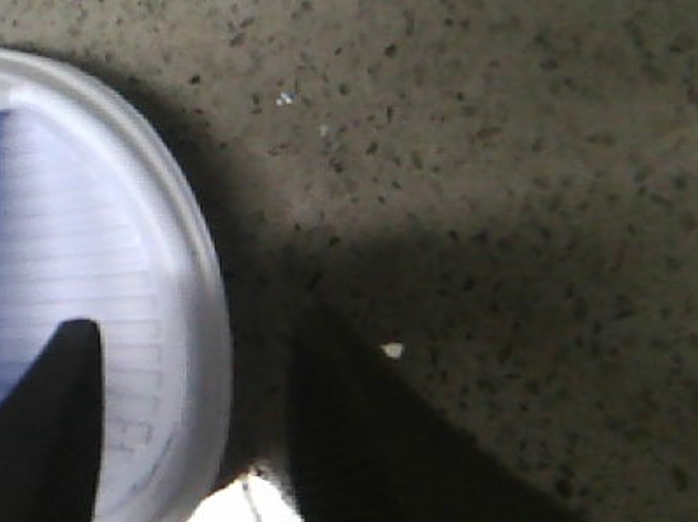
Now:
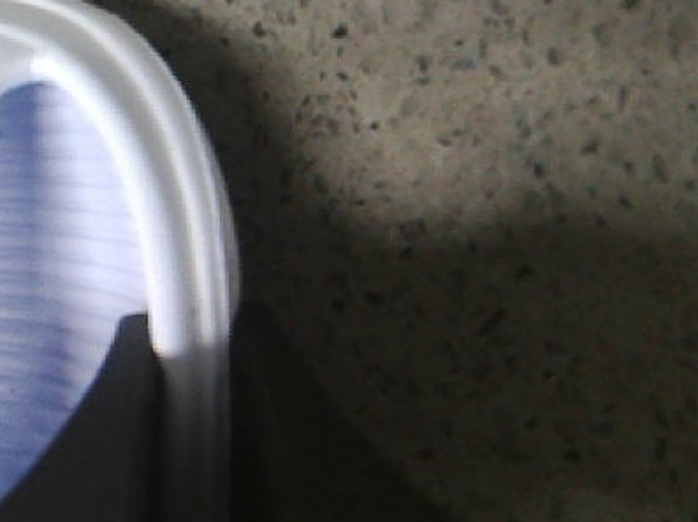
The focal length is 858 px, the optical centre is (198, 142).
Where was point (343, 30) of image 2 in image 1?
[197, 78]
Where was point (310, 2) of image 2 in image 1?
[172, 58]
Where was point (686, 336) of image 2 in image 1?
[440, 271]
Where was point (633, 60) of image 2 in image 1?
[393, 89]
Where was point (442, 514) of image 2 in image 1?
on the gripper
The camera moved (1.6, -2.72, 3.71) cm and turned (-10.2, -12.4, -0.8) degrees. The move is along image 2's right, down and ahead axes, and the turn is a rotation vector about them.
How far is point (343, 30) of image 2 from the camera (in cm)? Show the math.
Match in image 1: (197, 78)
Lens distortion: small
Corrected for the turn = (197, 78) rotated by (10.2, 12.4, 0.8) degrees = (391, -82)
Disparity in y = -82 - 30 = -112 px
Pixels from centre = -82 - 142 = -224 px
Depth = (focal length * move down - pixels from centre * move ahead) / disparity = (858 * (-2.72) - (-224) * 3.71) / (-112) = (-2333.76 - (-831.04)) / (-112) = -1502.72 / (-112) = 13.4 cm
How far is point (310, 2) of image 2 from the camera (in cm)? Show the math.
Match in image 1: (172, 58)
Lens distortion: small
Corrected for the turn = (172, 58) rotated by (10.2, 12.4, 0.8) degrees = (365, -103)
Disparity in y = -103 - 2 = -105 px
Pixels from centre = -103 - 142 = -245 px
Depth = (focal length * move down - pixels from centre * move ahead) / disparity = (858 * (-2.72) - (-245) * 3.71) / (-105) = (-2333.76 - (-908.95)) / (-105) = -1424.81 / (-105) = 13.6 cm
